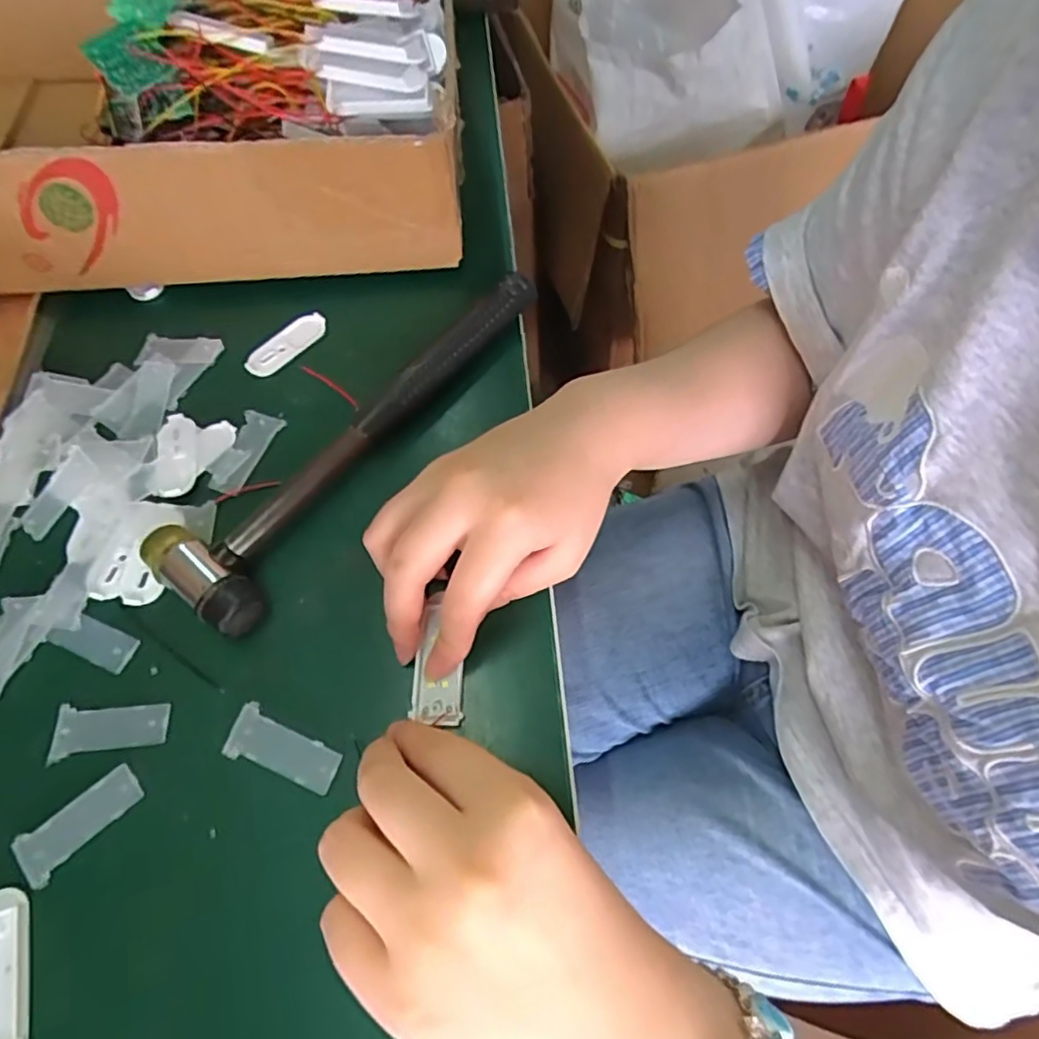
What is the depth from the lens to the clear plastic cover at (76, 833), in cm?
24.5
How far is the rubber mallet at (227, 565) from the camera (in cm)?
31.2
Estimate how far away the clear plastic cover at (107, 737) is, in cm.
26.1
